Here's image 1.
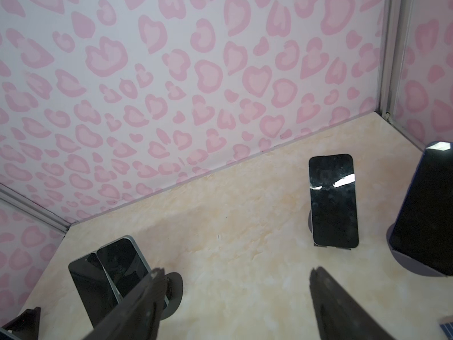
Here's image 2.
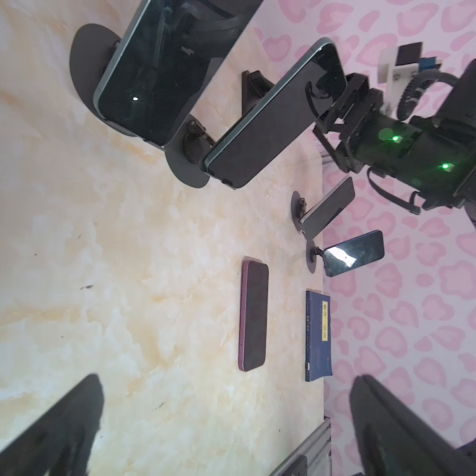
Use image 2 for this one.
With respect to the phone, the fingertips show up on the left side of the frame.
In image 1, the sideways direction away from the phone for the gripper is left.
